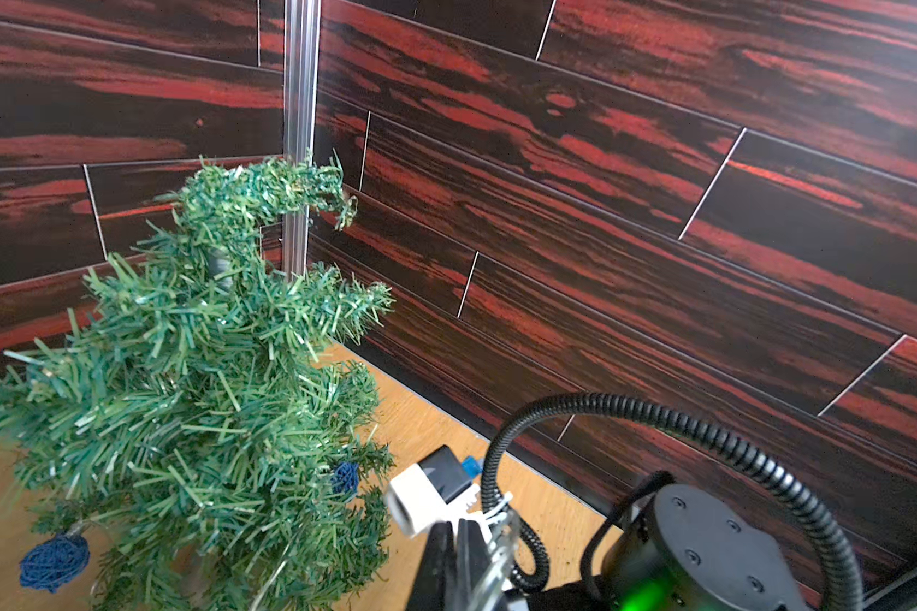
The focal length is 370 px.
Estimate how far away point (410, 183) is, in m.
0.55
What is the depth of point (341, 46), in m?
0.53
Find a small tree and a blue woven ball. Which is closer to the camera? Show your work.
Small tree: pixel (182, 426), depth ≈ 18.7 cm
Blue woven ball: pixel (59, 558), depth ≈ 23.2 cm
Comparison: 18.7 < 23.2
Answer: small tree
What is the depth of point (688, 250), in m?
0.42
